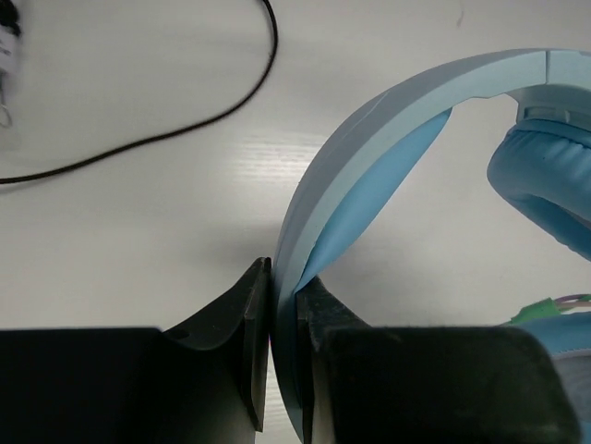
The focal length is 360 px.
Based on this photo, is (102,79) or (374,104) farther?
(102,79)

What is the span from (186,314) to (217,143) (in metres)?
0.143

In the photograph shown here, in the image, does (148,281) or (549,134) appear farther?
(148,281)

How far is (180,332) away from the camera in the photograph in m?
0.075

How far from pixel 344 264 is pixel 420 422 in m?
0.299

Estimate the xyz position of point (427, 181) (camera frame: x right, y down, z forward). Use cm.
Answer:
(12.5, -4.4, 34.9)

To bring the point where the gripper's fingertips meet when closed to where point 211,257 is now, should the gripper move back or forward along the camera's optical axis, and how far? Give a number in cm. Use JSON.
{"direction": "forward", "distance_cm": 14.9}

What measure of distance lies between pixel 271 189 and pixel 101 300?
0.162m

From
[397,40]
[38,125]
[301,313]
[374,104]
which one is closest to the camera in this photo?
[301,313]

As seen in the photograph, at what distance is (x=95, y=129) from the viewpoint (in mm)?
281

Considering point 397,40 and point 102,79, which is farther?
point 397,40

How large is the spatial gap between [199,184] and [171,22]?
13.7 centimetres

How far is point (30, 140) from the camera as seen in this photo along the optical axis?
0.270 meters

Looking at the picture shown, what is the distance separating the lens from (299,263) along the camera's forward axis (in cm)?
10.8

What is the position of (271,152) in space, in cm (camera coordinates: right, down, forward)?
(-2.3, -6.5, 31.4)

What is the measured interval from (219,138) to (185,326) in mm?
246

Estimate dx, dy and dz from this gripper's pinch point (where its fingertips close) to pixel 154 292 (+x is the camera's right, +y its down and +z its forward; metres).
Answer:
(-0.109, 0.036, 0.138)

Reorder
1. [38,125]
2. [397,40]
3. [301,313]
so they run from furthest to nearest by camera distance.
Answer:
[397,40] → [38,125] → [301,313]

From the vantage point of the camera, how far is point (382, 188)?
4.44 inches

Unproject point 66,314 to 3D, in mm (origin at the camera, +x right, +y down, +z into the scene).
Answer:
(-176, 66, 272)

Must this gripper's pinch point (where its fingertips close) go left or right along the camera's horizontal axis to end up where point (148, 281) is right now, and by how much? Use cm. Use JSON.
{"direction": "left", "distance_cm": 11.4}

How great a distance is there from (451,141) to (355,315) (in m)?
0.320

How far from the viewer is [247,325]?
0.272 feet

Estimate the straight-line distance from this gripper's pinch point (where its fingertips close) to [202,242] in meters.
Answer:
0.165

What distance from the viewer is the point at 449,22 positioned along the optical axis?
0.362 meters

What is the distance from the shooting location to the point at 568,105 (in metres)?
0.115

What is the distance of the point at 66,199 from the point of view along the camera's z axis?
0.900ft
